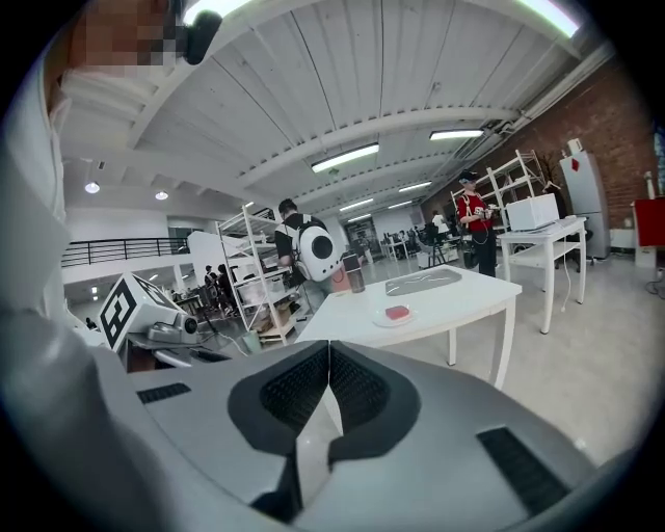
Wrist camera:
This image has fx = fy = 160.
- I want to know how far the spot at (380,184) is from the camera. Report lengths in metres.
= 4.58
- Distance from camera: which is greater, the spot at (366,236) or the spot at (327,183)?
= spot at (366,236)
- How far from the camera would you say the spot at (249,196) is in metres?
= 2.84
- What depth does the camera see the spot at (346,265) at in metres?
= 0.89
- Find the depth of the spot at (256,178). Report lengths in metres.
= 2.40
